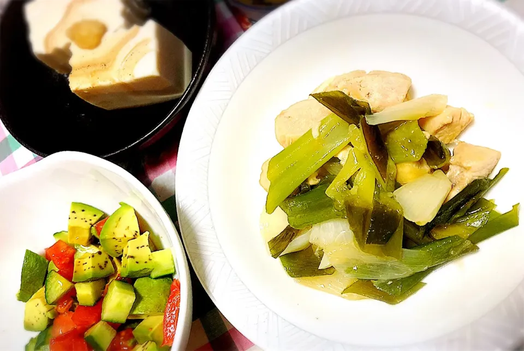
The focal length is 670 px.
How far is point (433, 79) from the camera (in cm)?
41.3
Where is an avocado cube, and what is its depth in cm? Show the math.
Location: (119, 230)
Edge pixels: (108, 253), (131, 207)
Size in the image = sqrt((131 - 108)**2 + (253 - 207)**2) = 51 px
Physical size ~ 3.1 cm
Depth = focal length * physical size / size in the image = 670 * 3.1 / 51 = 40.7 cm
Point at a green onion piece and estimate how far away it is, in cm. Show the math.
Location: (304, 159)
Edge pixels: (266, 200), (344, 122)
Size in the image = sqrt((344 - 266)**2 + (200 - 122)**2) = 110 px
Physical size ~ 6.6 cm
Depth = focal length * physical size / size in the image = 670 * 6.6 / 110 = 40.2 cm
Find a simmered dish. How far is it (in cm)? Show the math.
Location: (376, 189)
Edge pixels: (267, 195), (507, 171)
Size in the image = sqrt((507 - 267)**2 + (195 - 171)**2) = 241 px
Physical size ~ 13.9 cm
Depth = focal length * physical size / size in the image = 670 * 13.9 / 241 = 38.6 cm
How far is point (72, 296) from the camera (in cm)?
40.3
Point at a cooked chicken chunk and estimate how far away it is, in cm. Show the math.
Location: (370, 88)
Edge pixels: (320, 84), (408, 90)
Size in the image = sqrt((408 - 320)**2 + (90 - 84)**2) = 88 px
Physical size ~ 5.3 cm
Depth = focal length * physical size / size in the image = 670 * 5.3 / 88 = 40.4 cm
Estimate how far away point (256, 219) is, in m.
0.421
